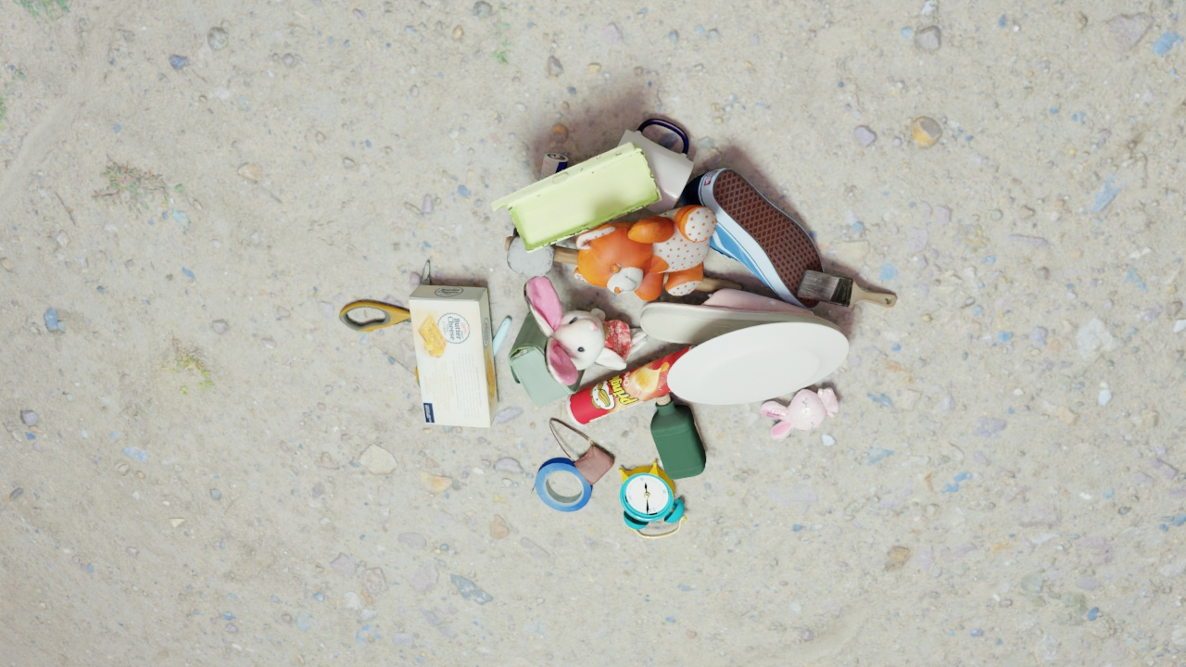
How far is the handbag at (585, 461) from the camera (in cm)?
131.9
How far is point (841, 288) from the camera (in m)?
1.11
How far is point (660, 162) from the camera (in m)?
1.05
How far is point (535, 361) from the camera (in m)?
1.17
